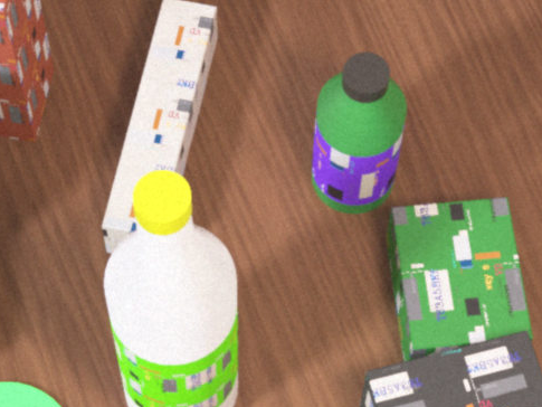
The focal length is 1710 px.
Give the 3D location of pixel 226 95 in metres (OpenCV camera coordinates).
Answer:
(-0.033, -0.078, 1.245)

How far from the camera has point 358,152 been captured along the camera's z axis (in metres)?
1.12

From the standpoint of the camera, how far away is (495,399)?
1.07 metres

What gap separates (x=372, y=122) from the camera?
1.10 meters

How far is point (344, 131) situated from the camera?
3.632 feet

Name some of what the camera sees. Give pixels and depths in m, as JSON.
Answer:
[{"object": "box", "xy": [455, 275], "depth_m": 1.129}, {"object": "bottle", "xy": [358, 135], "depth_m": 1.106}]

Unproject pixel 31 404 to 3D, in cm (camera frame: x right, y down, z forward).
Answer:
(-15.9, 13.4, 114.0)

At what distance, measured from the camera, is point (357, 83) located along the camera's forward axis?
1079 millimetres

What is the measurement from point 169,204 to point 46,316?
0.32 meters

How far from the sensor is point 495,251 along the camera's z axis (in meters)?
1.14

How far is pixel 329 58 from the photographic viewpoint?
1.26 m

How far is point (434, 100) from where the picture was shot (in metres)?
1.25
